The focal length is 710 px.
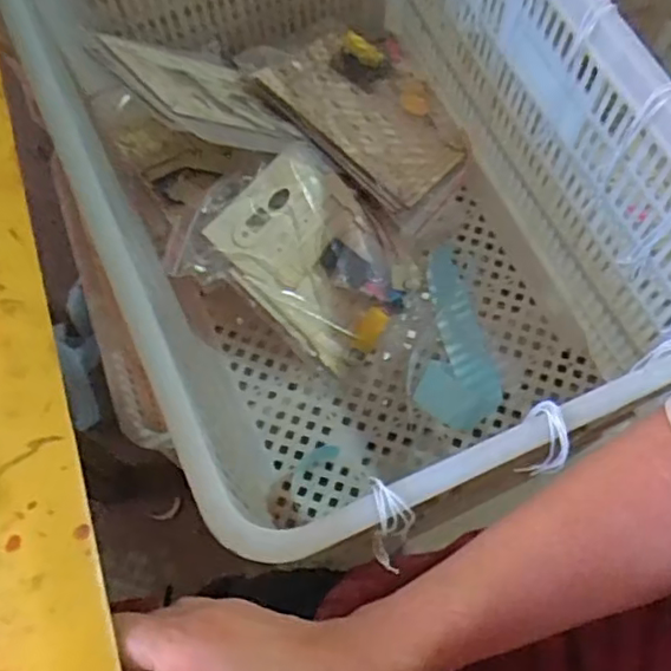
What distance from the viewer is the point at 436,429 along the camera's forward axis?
732 millimetres

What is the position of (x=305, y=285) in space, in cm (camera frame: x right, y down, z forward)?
(-2.9, -5.1, 74.8)

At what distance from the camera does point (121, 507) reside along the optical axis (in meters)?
1.03

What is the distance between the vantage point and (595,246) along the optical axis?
66.2cm

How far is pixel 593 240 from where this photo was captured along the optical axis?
0.66 m

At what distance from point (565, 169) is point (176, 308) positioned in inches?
16.48

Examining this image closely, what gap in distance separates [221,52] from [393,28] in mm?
220

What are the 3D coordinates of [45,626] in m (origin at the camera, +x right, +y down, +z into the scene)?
(-0.124, 0.127, 0.312)

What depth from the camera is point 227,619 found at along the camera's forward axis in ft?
1.07

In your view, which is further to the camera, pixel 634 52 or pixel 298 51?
pixel 298 51

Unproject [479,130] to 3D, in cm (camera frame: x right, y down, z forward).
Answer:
(16.4, -22.9, 79.5)

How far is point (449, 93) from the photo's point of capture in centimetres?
83.0

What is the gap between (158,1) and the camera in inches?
30.99

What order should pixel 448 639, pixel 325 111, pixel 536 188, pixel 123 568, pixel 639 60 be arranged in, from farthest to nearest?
pixel 123 568, pixel 325 111, pixel 536 188, pixel 639 60, pixel 448 639

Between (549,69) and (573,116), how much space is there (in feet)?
0.15

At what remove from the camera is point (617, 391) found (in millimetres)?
423

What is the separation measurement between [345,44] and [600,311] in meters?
0.43

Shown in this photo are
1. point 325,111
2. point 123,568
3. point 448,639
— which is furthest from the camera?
point 123,568

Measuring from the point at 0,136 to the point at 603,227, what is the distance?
1.604 feet

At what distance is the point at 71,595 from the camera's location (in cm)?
31.9

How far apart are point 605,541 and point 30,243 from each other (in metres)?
0.34

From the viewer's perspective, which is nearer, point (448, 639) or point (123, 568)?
point (448, 639)

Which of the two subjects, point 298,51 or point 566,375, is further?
point 298,51
